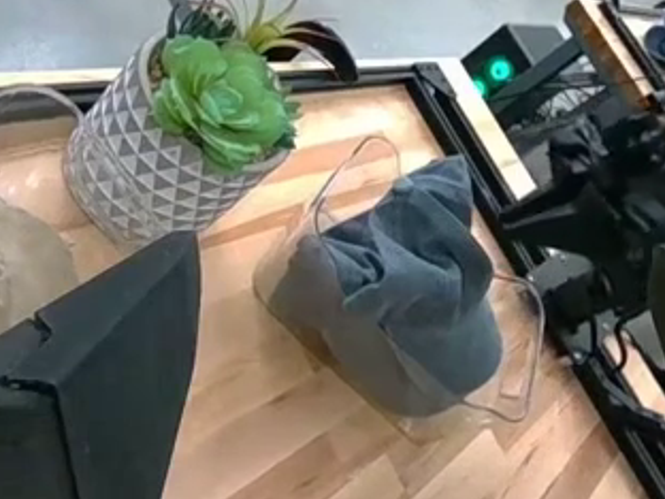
If the left and right halves of the photo were swapped, would the plant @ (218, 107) end up in the right half?
yes
If the camera pans steadily, which direction, left or right, makes the plant drop out of view soonest?
right
